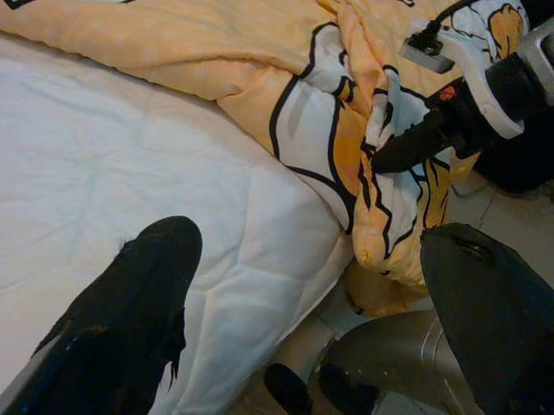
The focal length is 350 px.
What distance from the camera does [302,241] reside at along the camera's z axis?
31.3 centimetres

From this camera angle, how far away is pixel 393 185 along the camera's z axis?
32.6cm

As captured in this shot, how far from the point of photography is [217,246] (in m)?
0.27

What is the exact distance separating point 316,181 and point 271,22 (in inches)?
8.31

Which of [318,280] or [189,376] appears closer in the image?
[189,376]

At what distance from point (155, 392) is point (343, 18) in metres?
0.43

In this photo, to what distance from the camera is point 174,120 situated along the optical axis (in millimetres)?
302

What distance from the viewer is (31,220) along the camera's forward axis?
23.4cm

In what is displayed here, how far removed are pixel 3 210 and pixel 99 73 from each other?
0.15 meters

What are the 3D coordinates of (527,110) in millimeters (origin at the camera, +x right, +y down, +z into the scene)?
(170, -68, 241)

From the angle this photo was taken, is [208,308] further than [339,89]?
No

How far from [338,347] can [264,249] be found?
0.28m

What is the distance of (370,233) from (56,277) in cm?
23.8

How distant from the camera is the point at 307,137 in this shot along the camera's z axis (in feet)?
0.98

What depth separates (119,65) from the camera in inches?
11.88

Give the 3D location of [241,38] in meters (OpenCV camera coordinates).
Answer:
(-0.033, -0.143, 0.294)

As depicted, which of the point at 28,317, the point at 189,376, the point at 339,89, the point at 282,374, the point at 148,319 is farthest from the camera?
the point at 282,374

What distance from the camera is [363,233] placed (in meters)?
0.31

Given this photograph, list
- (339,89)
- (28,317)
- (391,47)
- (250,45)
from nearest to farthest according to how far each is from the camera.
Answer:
(28,317) < (250,45) < (339,89) < (391,47)

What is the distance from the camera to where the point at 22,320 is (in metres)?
0.20

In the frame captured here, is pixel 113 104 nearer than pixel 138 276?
No

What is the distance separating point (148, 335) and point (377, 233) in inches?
10.43

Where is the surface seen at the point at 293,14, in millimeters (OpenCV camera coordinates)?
(16, -233, 418)
